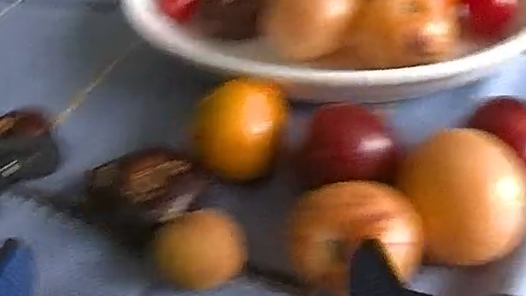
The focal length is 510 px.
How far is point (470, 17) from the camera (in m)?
0.228
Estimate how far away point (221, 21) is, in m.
0.266
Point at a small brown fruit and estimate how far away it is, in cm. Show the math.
Pixel: (197, 247)
Endpoints: (148, 253), (245, 246)
Span in the image = sqrt((245 - 148)^2 + (253 - 246)^2) = 97 px
Real span ≈ 3.3 cm
Distance from the camera = focal length * real span / span in the image = 510 * 3.3 / 97 = 17.4 cm
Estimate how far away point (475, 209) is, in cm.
13.5
